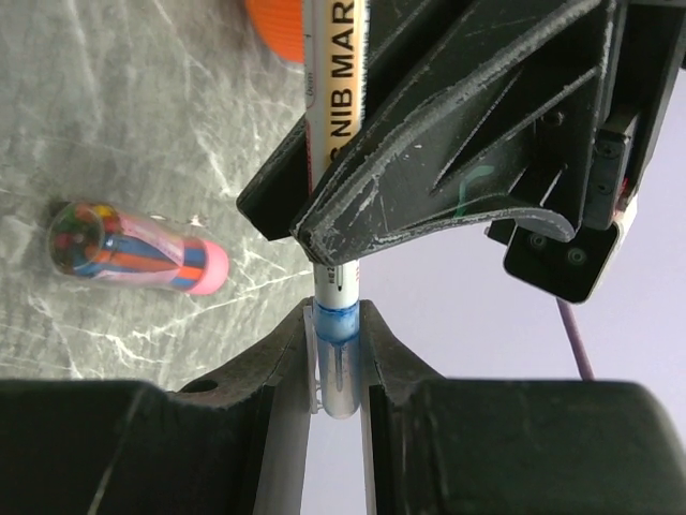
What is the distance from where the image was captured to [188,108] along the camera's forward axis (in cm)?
29.4

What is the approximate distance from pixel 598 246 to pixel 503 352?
385mm

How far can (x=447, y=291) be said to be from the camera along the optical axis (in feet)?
1.846

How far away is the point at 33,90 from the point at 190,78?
0.103 metres

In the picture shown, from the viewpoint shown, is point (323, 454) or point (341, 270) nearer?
point (341, 270)

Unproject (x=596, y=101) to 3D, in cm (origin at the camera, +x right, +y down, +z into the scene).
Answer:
(6.1, -3.8, 10.4)

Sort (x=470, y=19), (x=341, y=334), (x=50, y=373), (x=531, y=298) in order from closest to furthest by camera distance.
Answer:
(x=470, y=19), (x=341, y=334), (x=50, y=373), (x=531, y=298)

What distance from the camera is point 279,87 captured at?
1.257 ft

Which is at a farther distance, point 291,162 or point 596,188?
point 596,188

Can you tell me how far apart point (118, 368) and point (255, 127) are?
0.737 ft

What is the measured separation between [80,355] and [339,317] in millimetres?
249

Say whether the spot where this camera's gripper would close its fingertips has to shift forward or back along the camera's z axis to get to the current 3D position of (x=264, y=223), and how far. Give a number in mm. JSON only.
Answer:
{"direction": "back", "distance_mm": 55}

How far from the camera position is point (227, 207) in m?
0.371

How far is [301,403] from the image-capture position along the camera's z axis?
0.097 meters

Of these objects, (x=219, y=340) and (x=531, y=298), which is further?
(x=531, y=298)

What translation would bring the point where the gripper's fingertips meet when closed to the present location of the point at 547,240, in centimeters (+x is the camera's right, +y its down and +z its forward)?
(9.7, -2.5, 4.8)

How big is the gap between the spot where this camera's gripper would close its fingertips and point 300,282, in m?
0.425

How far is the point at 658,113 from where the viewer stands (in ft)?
0.393

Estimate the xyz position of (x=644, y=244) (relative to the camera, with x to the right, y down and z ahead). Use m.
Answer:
(0.350, -0.013, 0.497)

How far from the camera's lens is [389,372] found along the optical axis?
0.082 meters

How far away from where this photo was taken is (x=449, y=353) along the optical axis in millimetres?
556

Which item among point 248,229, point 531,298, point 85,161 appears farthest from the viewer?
point 531,298

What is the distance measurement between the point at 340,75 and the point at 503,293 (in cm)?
50.9

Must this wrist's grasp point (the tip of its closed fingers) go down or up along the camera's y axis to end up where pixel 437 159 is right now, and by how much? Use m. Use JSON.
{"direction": "up", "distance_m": 0.040}

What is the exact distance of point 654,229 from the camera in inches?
19.49

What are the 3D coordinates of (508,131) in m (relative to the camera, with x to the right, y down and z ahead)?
(0.038, -0.030, 0.101)

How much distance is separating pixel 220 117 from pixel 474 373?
42.8 centimetres
